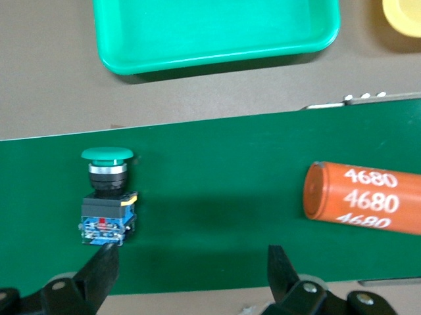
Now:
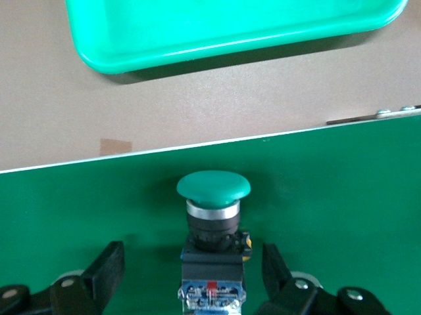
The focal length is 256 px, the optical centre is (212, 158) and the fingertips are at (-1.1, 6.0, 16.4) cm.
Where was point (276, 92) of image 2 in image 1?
[246, 95]
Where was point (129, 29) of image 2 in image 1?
[139, 44]
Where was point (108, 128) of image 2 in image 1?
[117, 117]
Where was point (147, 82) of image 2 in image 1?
[149, 83]
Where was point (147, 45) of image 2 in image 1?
[151, 56]
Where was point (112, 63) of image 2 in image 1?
[124, 67]
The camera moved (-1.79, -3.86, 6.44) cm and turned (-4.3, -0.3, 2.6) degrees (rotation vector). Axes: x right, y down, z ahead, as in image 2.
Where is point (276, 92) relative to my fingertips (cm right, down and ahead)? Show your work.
Same point in image 1: (246, 95)
Lens distortion: small
Corrected for the turn = (246, 95) rotated by (4.3, 0.3, -2.6) degrees = (245, 73)
Shift in x = 245 - 276 = -31 px
Pixels from centre = 245 - 212 = 33 px
Depth = (focal length * move right - pixels from centre * move ahead) / shift = (256 * (-1.79) - 33 * 6.44) / (-31) = (-458.24 - 212.52) / (-31) = -670.76 / (-31) = 21.6 cm
Right of the camera = (x - centre x) * depth / focal length = (276 - 212) * 21.6 / 256 = 5.4 cm
Down from the camera = (y - centre y) * depth / focal length = (92 - 158) * 21.6 / 256 = -5.6 cm
From the fingertips = (right, down, depth) - fingertips = (5.4, -5.6, 21.6) - (-1.1, 6.0, 16.4) = (6.5, -11.6, 5.2) cm
Is that point where the fingertips would close? no
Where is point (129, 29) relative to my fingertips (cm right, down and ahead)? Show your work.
Same point in image 1: (139, 44)
Lens distortion: small
Corrected for the turn = (139, 44) rotated by (4.3, 0.3, -2.6) degrees = (132, 24)
Shift in y = 24 - 29 = -5 px, too small to triangulate
Depth ≈ 21.7 cm
Right of the camera ≈ -7.1 cm
Down from the camera ≈ -11.1 cm
From the fingertips = (right, down, depth) - fingertips = (-7.1, -11.1, 21.7) - (-1.1, 6.0, 16.4) = (-6.0, -17.1, 5.3) cm
Is that point where the fingertips would close? no
